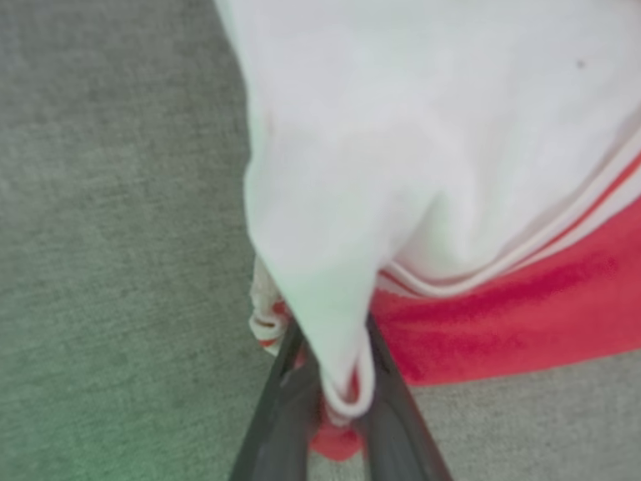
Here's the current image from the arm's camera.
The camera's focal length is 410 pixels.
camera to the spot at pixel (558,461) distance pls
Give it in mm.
111 mm.
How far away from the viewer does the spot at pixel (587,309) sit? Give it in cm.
9.8 cm.
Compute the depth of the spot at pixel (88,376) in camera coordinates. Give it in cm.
8.1 cm.
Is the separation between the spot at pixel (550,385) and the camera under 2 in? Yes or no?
No.
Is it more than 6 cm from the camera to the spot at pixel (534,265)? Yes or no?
Yes.
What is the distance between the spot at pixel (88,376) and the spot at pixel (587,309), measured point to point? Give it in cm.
11.3 cm.
